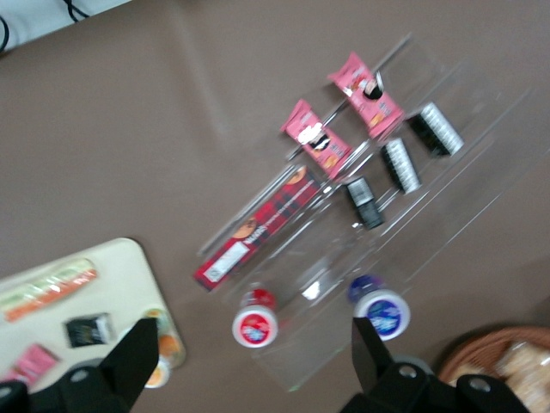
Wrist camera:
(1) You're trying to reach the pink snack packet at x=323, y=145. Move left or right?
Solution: right
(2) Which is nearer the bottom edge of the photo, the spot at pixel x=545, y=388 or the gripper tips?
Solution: the spot at pixel x=545, y=388
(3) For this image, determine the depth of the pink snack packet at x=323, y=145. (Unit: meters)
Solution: 0.517
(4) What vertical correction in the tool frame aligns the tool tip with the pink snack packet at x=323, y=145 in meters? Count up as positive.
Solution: 0.101
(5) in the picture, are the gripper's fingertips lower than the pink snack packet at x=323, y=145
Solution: yes
